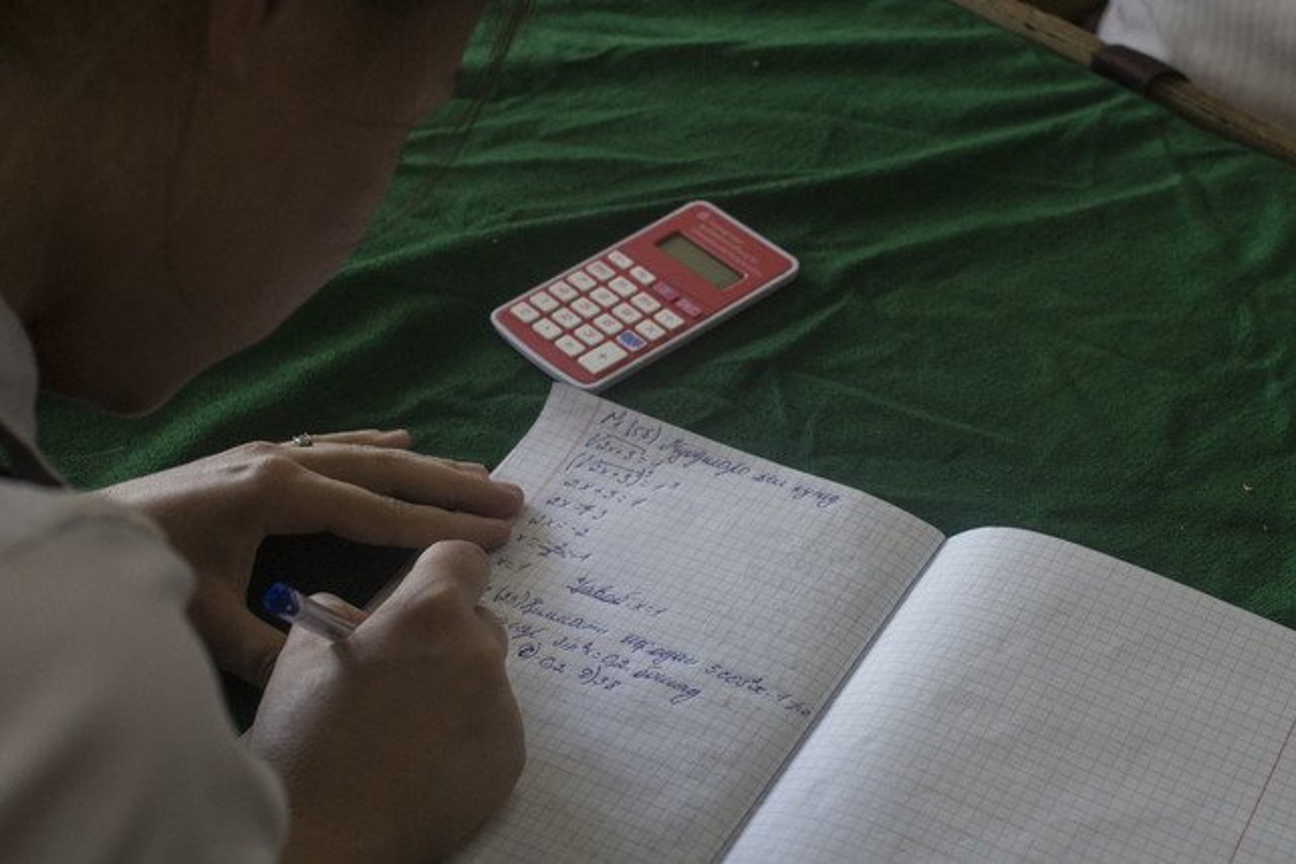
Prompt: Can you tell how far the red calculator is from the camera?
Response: 111.6 centimeters

